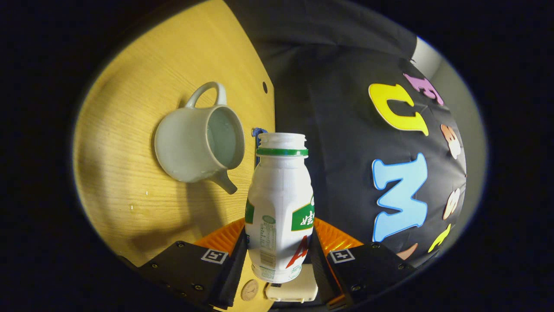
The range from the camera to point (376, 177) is 367 millimetres.
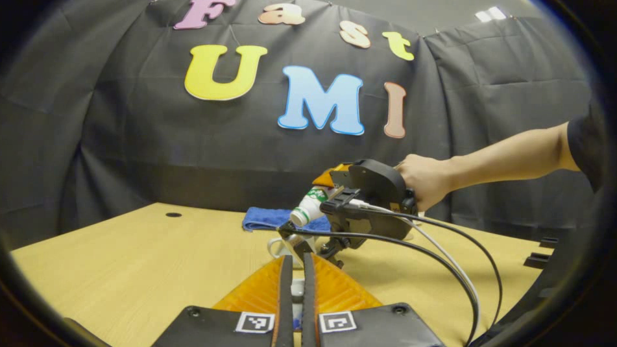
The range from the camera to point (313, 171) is 853 millimetres.
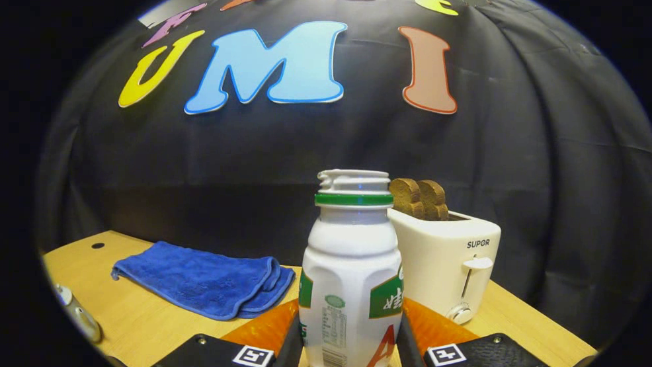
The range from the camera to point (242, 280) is 287 millimetres.
